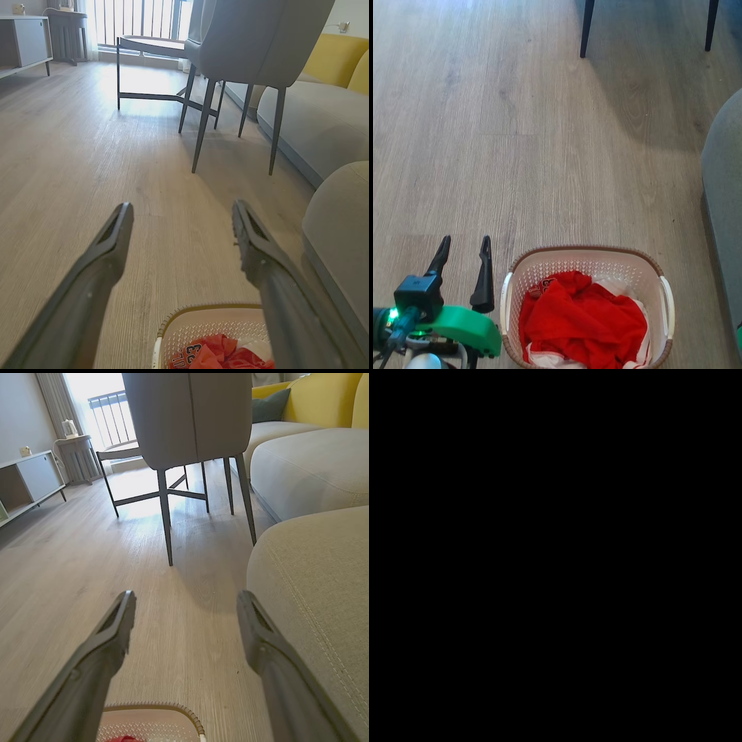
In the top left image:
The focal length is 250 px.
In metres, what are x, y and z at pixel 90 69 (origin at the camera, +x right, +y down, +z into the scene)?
(-1.071, -1.310, 2.808)

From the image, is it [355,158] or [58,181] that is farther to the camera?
[58,181]

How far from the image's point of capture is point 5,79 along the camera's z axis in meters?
2.105

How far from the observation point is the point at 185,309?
449mm

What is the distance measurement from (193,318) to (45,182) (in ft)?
2.603

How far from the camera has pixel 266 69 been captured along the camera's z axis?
937 millimetres

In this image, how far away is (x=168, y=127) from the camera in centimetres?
156.7

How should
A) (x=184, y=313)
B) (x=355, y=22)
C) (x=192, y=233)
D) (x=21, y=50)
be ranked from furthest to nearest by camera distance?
(x=355, y=22) → (x=21, y=50) → (x=192, y=233) → (x=184, y=313)

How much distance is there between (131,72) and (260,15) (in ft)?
7.294

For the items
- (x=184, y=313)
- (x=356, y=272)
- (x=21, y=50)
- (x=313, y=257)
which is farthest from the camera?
(x=21, y=50)

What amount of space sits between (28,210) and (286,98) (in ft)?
4.270

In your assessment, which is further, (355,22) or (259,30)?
(355,22)

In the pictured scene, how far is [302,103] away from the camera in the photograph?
1.201 meters

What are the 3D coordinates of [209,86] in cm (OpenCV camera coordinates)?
(10.2, -40.8, 102.4)

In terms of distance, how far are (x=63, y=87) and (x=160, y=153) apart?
1.371 m

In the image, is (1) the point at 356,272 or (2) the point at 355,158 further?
(2) the point at 355,158

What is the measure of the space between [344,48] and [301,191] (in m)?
1.356

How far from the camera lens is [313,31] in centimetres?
86.5

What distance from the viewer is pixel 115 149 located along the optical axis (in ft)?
4.133

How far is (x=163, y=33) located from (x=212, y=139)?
2608 mm

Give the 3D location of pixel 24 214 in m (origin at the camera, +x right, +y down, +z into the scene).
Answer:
(-0.518, 0.098, 0.816)

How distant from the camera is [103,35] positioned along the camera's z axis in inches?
127.92

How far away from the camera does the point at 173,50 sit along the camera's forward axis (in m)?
1.300
